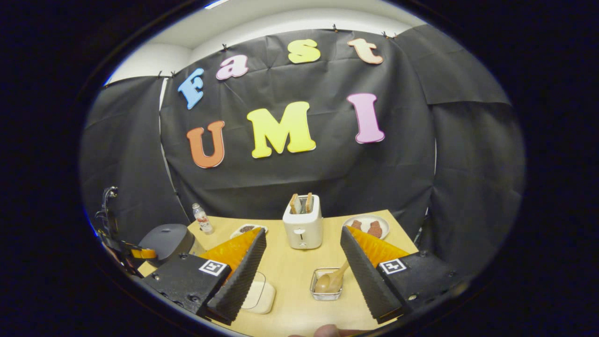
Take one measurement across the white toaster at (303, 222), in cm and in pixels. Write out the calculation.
Physical span ~ 12.8 cm
Edge pixels: (284, 225), (321, 220)
Span in pixels = sqrt((321 - 284)**2 + (225 - 220)**2) = 37 px
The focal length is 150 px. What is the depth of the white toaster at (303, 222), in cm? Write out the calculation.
Depth = focal length * physical span / span in pixels = 150 * 12.8 / 37 = 51.9 cm
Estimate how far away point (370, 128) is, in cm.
72.5
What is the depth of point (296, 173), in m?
0.82
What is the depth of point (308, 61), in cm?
69.5
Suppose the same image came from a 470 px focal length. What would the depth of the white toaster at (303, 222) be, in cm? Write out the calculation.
Depth = focal length * physical span / span in pixels = 470 * 12.8 / 37 = 162.6 cm
